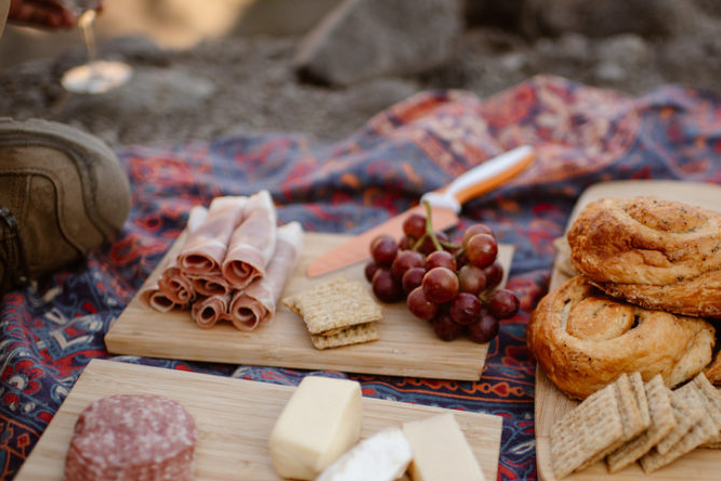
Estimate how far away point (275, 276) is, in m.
0.679
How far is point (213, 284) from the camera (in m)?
0.683
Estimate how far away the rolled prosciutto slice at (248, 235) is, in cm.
69.6
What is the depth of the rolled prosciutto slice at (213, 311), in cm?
67.8
